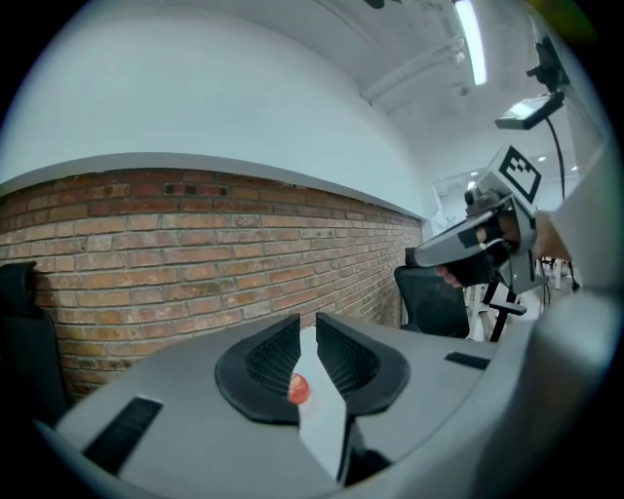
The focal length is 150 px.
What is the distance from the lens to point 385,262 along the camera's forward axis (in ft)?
3.926

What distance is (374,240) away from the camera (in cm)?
110.2

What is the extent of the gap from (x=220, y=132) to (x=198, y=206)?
0.834 ft

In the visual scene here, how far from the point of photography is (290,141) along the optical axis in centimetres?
51.1

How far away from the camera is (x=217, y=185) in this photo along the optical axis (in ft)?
1.523

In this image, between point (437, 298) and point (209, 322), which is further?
point (437, 298)

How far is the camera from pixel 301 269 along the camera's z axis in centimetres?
66.2

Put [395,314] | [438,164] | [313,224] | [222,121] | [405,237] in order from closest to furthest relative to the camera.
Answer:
[222,121] → [313,224] → [395,314] → [405,237] → [438,164]

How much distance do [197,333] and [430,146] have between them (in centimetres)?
395.0

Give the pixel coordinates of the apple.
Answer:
(297, 391)

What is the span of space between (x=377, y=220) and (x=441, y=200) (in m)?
2.635

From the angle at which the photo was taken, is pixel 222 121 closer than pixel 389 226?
Yes

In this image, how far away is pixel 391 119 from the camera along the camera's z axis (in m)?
1.793

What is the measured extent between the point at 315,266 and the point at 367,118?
57.81 inches

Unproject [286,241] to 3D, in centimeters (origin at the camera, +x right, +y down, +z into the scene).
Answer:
(-10.8, -2.5, 62.7)

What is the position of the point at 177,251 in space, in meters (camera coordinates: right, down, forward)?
(-0.424, 0.016, 0.375)

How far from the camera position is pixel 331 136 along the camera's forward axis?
68.7 cm

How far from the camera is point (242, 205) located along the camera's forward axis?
0.520m
